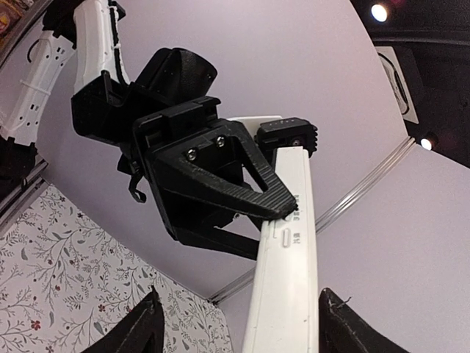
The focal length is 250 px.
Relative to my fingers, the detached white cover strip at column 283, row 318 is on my right.
